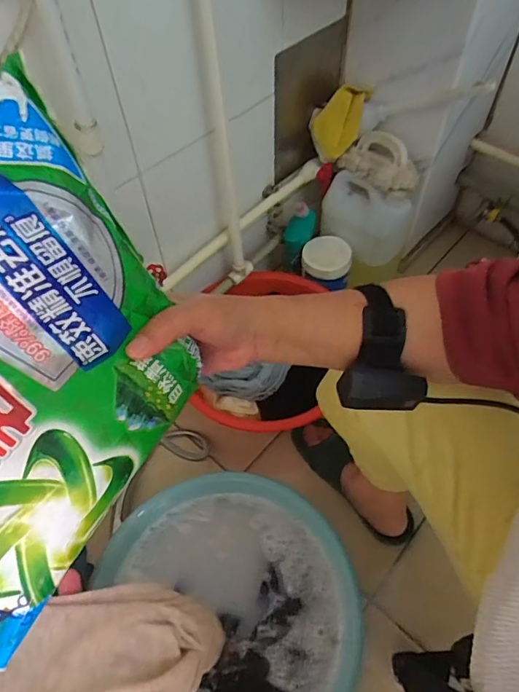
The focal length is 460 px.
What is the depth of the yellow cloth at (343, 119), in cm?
92.7
